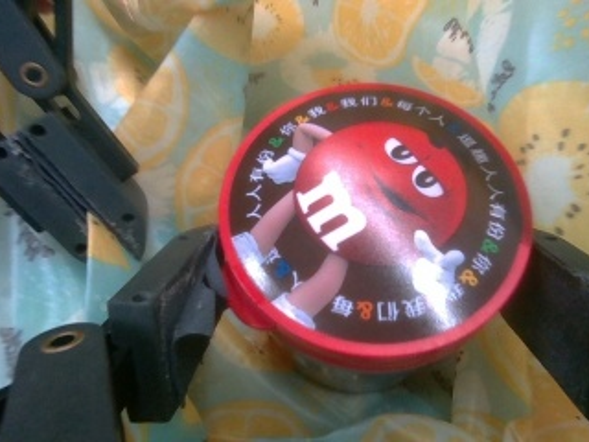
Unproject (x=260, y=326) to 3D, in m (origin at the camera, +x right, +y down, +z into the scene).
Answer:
(-0.006, 0.020, 0.075)

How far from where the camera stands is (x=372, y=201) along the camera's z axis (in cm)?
7.7

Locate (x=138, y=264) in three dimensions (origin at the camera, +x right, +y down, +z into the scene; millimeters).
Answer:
(-41, 12, 110)

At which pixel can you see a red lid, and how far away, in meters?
(369, 210), 0.076 meters

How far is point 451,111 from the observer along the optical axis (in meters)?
0.089

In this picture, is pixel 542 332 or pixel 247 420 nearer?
pixel 542 332

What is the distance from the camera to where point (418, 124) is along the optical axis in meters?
0.086

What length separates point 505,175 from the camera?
80 mm

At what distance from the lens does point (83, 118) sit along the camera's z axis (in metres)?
0.103

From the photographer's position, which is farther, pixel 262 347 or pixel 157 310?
pixel 262 347

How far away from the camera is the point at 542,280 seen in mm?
70

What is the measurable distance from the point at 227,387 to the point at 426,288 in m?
0.085

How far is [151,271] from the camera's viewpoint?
0.223 feet

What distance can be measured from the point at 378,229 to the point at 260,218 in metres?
0.023

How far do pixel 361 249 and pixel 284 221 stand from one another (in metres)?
0.016

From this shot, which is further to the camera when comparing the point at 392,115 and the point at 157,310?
the point at 392,115

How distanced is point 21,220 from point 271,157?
7.3 centimetres

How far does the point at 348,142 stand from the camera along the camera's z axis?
85mm
